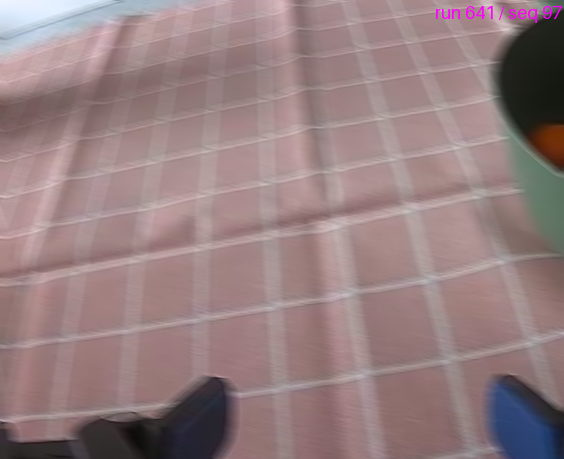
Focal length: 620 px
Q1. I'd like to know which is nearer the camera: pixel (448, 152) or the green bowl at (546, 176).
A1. The green bowl at (546, 176).

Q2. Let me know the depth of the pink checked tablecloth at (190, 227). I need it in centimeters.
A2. 35.5 centimetres.

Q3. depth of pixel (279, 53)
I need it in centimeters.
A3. 47.5 centimetres.

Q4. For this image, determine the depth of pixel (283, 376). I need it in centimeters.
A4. 27.6 centimetres.

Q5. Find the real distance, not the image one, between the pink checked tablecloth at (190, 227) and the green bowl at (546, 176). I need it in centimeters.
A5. 20.3 centimetres.

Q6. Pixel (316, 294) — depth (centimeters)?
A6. 30.4 centimetres.

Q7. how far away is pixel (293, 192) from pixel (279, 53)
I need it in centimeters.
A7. 16.7 centimetres.

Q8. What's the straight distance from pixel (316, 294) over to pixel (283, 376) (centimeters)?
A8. 4.8 centimetres.

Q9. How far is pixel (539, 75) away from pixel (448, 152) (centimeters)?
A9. 7.2 centimetres.

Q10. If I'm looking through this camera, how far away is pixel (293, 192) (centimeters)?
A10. 35.6 centimetres.

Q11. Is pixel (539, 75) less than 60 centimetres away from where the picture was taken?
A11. Yes.

